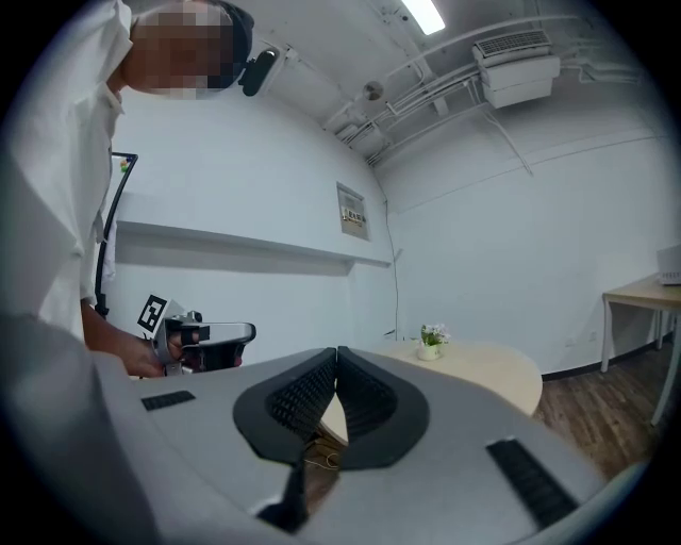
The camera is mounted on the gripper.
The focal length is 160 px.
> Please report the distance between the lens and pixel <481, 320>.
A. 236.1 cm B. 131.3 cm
B. 131.3 cm
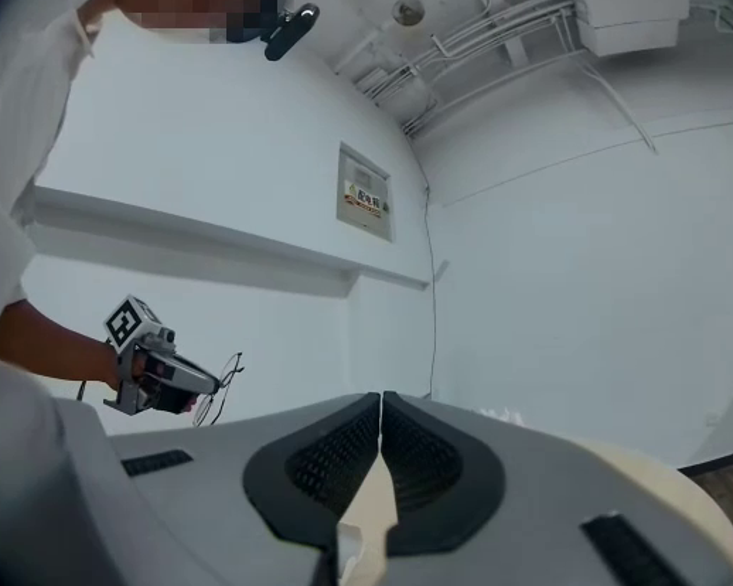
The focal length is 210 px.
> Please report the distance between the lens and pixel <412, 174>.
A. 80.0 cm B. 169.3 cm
B. 169.3 cm
